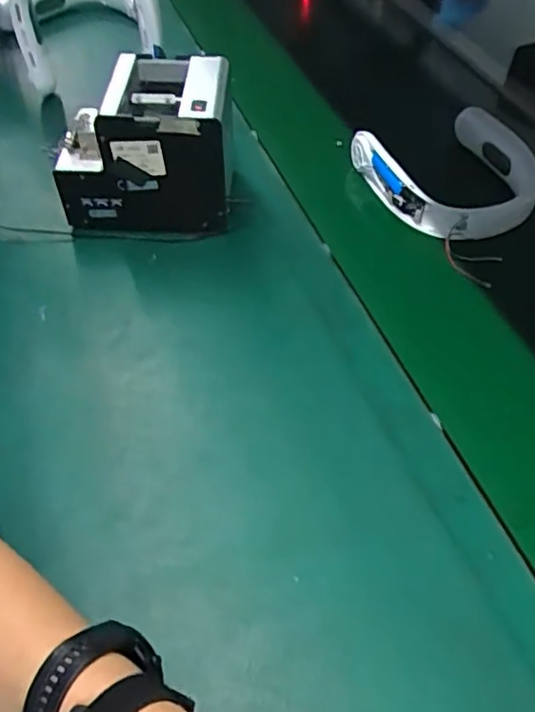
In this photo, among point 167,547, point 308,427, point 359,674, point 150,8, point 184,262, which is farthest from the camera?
point 150,8

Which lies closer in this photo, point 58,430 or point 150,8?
point 58,430

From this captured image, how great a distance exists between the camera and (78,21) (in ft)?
3.420

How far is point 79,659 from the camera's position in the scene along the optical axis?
32.8 cm

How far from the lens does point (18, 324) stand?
63.0 cm

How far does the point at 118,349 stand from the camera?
601 millimetres

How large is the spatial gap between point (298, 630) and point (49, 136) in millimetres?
771

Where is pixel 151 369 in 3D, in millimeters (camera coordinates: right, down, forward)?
(-112, 13, 589)

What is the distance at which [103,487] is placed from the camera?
0.519 meters

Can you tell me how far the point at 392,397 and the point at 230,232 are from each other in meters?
0.279

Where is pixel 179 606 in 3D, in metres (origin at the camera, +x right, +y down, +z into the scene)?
(-0.065, 0.184, 0.454)

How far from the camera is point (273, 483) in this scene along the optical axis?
51.7 centimetres

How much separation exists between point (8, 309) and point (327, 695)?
0.477 m

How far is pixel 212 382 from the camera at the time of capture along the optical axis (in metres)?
0.588

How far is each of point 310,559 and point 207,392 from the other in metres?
0.186

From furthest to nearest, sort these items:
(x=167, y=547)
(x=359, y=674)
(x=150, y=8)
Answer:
(x=150, y=8) → (x=167, y=547) → (x=359, y=674)

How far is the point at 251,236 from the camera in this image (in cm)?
70.4

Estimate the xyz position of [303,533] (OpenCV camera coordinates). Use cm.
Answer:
(2.8, 14.0, 48.5)

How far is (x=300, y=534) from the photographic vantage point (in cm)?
48.4

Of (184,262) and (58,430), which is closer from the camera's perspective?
(58,430)

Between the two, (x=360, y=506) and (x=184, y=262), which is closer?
(x=360, y=506)

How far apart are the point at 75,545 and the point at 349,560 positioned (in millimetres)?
216

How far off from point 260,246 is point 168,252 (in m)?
0.105
